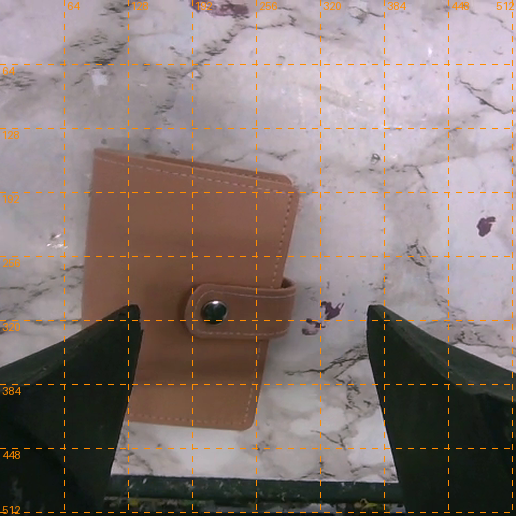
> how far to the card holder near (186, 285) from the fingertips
~30 millimetres.
